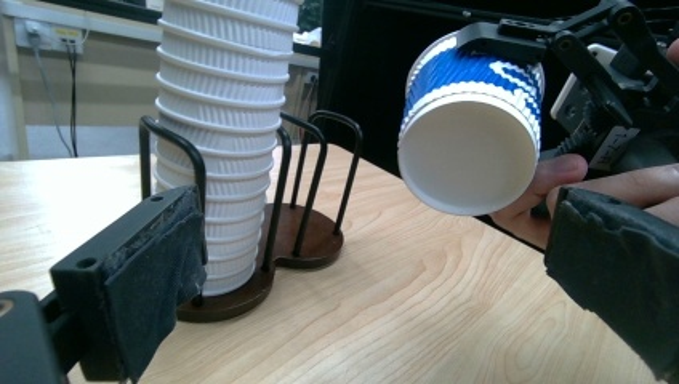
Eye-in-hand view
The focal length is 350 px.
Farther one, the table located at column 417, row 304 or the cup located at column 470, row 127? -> table
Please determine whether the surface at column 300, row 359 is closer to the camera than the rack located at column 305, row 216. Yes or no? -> Yes
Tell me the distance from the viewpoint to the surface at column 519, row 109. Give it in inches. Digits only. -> 5.2
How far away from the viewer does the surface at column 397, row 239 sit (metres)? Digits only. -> 0.421
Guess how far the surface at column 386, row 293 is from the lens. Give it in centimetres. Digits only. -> 32.0
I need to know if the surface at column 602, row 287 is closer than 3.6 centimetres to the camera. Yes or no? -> No
